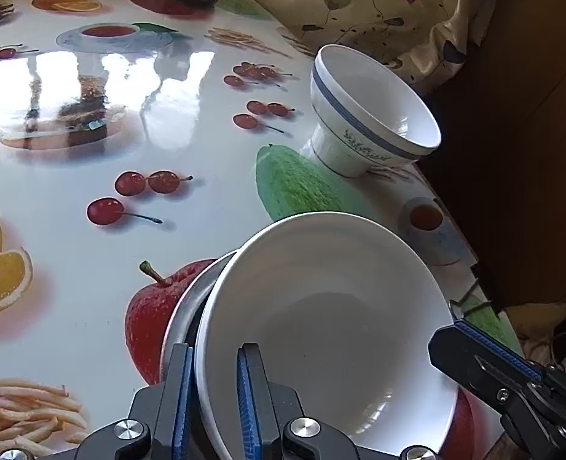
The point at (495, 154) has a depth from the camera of 34.3 in.
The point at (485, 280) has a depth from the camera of 12.5 in.
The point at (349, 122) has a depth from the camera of 9.3 in.
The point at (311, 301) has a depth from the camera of 5.9 in.
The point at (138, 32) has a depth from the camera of 12.3 in.
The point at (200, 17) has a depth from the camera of 15.0 in.
